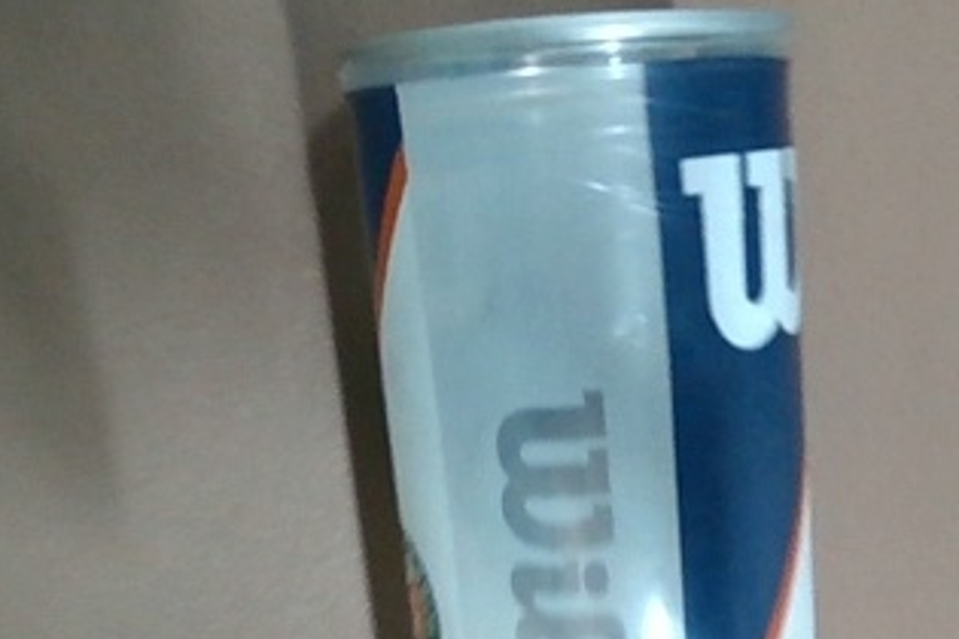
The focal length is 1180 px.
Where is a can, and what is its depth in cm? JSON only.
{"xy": [589, 561], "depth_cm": 17.1}
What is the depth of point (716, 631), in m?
0.177
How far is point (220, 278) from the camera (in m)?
0.210
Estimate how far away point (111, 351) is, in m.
0.208
